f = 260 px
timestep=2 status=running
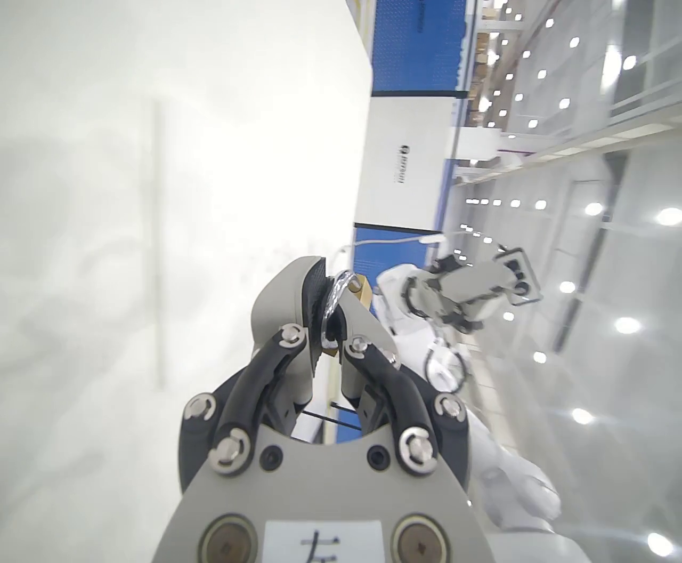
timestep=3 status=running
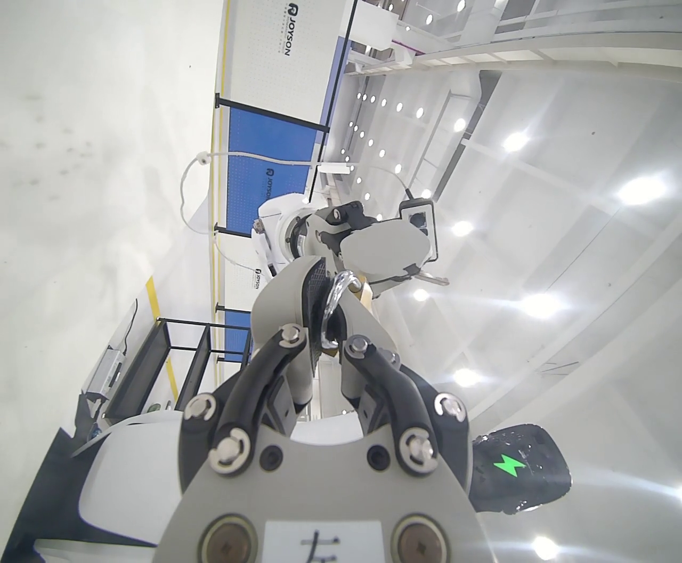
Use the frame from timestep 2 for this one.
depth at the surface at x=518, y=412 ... 8.00 meters
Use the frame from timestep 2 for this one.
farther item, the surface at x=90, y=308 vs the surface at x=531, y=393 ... The surface at x=531, y=393
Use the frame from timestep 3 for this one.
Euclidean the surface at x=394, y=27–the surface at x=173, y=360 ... 11.18 meters
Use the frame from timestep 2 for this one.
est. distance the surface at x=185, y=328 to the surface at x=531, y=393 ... 10.53 meters
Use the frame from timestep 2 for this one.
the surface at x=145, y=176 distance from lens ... 0.14 meters
